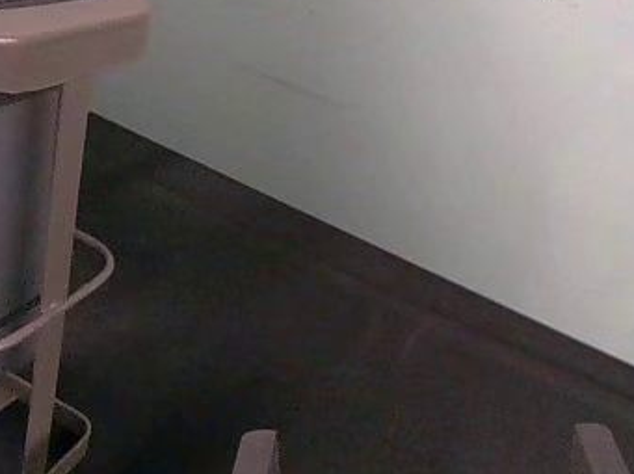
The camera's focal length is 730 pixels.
Work out how far the spot at [545, 461] is from the camera's viewpoint. Answer in a sentence. Looking through the camera, the spot at [545, 461] is about 32.5 centimeters away.
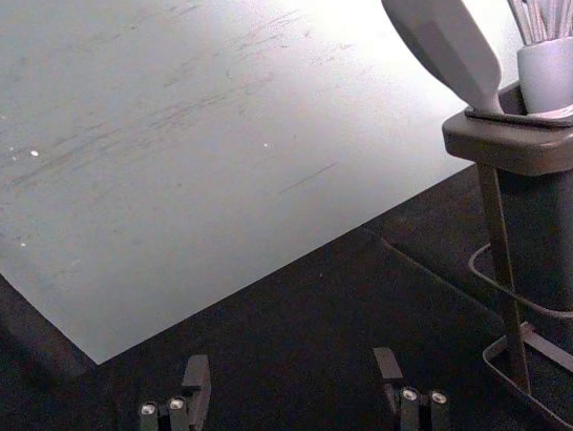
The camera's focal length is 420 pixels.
Work out how far the spot at [292, 320] is from the camera's viewpoint. Answer in a sentence. Looking through the camera, the spot at [292, 320] is about 46.5 centimeters away.
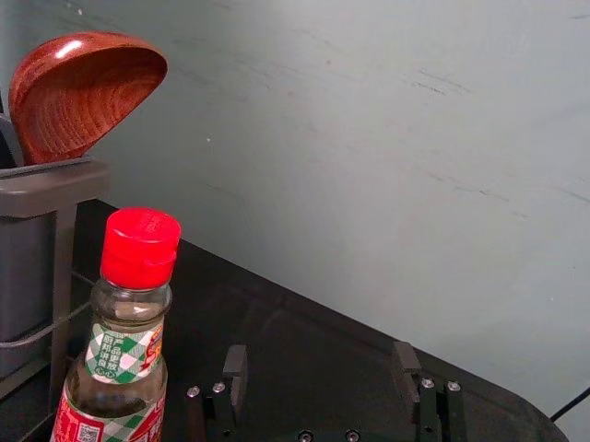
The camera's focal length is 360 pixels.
Work out how far the spot at [316, 359] is from the camera's viewpoint. Answer in a sentence. Looking through the camera, the spot at [316, 359] is about 34.1 centimeters away.
